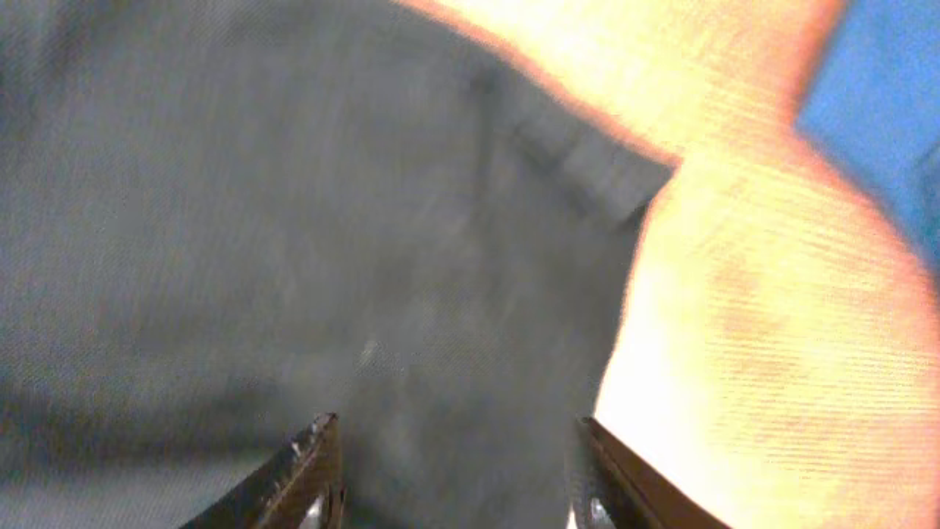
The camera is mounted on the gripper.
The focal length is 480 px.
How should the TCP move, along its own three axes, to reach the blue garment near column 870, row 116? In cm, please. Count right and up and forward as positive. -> [15.2, 4.7, 11.4]
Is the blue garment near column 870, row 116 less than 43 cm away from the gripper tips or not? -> Yes.
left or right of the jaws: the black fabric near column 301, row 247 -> left
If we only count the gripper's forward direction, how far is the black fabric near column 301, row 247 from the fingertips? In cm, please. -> 4.7
